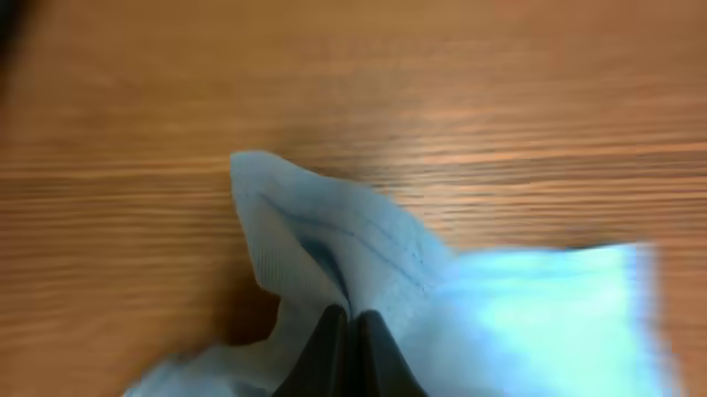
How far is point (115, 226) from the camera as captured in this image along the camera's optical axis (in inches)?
5.81

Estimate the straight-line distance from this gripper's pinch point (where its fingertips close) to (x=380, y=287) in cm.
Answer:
4.8

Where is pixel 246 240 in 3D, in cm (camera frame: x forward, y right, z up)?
(14.7, -4.4, -1.7)

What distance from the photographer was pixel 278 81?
15.3 cm

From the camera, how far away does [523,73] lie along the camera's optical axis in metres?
0.155

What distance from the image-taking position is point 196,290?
0.479ft

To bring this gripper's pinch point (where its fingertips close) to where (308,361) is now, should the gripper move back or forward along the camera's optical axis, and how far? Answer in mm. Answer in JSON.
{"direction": "back", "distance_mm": 30}

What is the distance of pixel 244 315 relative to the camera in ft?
0.477

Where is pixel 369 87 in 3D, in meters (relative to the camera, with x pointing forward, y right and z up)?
(0.154, 0.006, 0.048)

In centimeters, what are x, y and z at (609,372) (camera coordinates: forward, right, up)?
(14.6, 10.5, -7.1)

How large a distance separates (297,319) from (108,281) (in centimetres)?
8.0

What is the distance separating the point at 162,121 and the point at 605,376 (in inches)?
8.37

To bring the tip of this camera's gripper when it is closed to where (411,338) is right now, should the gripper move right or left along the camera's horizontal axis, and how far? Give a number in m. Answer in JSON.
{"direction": "right", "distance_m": 0.024}

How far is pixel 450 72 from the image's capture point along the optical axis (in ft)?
0.507

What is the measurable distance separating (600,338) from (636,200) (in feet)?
0.198

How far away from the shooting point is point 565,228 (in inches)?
5.92

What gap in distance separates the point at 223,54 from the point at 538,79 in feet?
0.448

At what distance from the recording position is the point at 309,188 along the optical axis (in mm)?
147

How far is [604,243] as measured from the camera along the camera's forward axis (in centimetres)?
15.0

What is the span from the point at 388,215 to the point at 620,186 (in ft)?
0.331

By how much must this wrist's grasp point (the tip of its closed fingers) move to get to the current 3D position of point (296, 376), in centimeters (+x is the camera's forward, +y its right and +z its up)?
(-3.5, -0.9, 0.4)

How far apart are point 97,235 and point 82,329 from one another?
3.8 cm
